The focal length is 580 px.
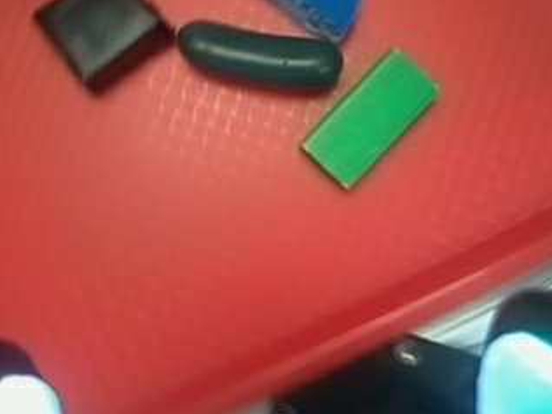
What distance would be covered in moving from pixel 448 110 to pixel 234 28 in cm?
10.7

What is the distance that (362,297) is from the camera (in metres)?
0.272

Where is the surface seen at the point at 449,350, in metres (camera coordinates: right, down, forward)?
(0.077, 0.064, 0.257)

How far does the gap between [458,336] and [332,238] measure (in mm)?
73

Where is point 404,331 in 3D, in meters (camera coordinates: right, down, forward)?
(0.057, 0.056, 0.260)

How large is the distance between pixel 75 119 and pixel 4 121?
3.6 centimetres

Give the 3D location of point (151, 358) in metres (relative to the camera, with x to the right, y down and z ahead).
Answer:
(-0.059, 0.072, 0.275)

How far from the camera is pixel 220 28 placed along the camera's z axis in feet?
0.843

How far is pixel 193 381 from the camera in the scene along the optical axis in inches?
10.80

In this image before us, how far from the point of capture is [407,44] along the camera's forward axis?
27.1 centimetres

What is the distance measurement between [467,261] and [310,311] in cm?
7.6

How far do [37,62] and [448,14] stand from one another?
7.91 inches

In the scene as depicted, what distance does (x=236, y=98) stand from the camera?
10.76 inches

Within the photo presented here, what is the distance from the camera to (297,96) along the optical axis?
0.894 ft

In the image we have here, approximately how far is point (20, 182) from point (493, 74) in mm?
234

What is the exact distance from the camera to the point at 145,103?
27.5 centimetres

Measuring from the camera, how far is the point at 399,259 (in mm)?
271

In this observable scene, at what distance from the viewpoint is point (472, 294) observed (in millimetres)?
259
